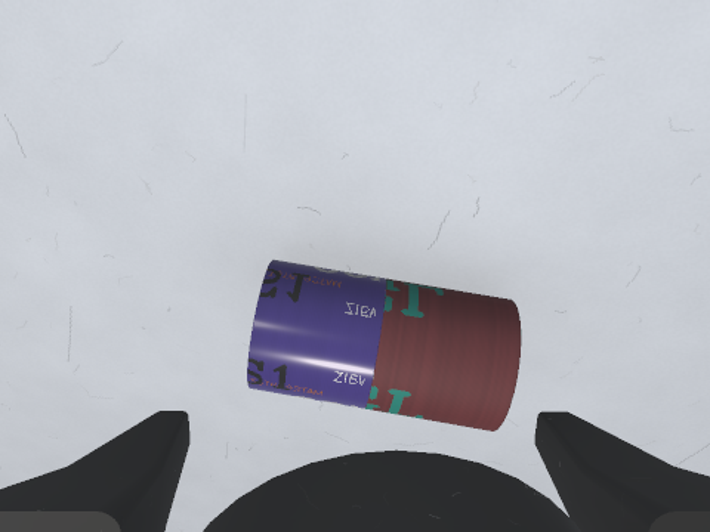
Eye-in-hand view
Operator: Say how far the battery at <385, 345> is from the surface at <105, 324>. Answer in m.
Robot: roughly 0.098m
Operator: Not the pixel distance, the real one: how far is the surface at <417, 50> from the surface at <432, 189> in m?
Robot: It's about 0.033m.
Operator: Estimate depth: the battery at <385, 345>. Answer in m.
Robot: That's 0.140m.
